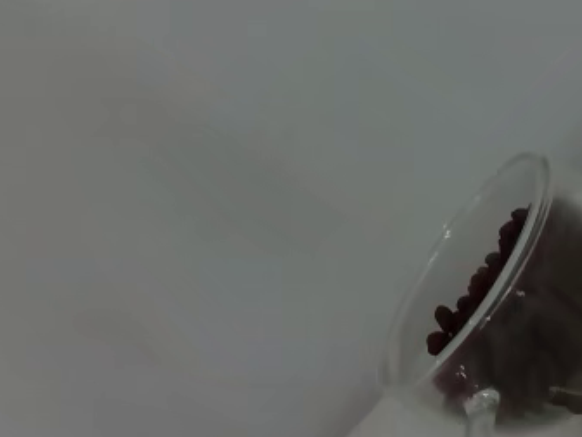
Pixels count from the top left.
Seen from the camera, the spot at 407,243 lies at a depth of 545 millimeters.
The camera sees the spot at 141,32 at a depth of 526 millimeters.
In this image, the depth of the spot at 463,104 is roughly 510 millimeters.
The distance between the lens and the spot at 276,193 is 547 millimeters.
Looking at the spot at 454,255 and the spot at 574,269, the camera sits closer to the spot at 574,269.
The direct distance between the spot at 463,104 and the spot at 407,243 works out to 81 millimeters.
The camera is separated from the spot at 368,366 by 577 millimeters.
